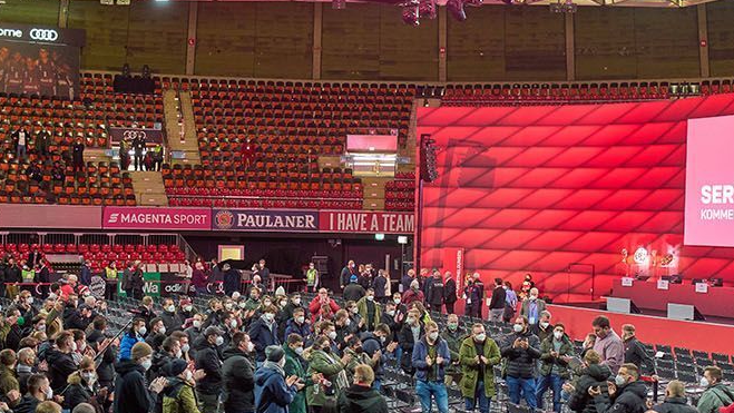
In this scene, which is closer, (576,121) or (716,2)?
(576,121)

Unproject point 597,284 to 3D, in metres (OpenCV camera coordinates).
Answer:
(5.54, 1.90, 25.44)

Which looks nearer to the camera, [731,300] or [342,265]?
[731,300]

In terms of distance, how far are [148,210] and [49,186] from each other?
2791 millimetres

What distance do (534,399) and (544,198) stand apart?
13.6m

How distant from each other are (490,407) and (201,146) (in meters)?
21.4

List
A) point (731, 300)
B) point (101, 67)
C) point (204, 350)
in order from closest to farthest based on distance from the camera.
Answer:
point (204, 350) < point (731, 300) < point (101, 67)

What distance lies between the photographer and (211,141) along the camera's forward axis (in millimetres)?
33896

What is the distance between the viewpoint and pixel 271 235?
103ft

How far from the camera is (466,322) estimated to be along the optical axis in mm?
20835

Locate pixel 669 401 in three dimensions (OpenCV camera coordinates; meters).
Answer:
(2.48, 1.60, 8.60)

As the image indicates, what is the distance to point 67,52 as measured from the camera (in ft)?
113

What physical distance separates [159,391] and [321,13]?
2761 cm

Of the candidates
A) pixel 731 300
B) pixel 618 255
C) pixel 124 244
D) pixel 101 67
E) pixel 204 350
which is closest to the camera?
pixel 204 350

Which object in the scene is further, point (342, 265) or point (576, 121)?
point (342, 265)

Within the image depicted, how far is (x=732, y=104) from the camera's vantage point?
2314 centimetres

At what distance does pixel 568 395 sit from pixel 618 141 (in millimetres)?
12044

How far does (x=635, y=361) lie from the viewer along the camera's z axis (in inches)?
511

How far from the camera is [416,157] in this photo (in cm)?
3190

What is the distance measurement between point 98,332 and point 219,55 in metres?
23.8

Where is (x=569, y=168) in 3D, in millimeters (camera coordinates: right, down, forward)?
(5009, -909, 26374)

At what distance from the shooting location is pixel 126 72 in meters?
34.8

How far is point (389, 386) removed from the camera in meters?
14.3
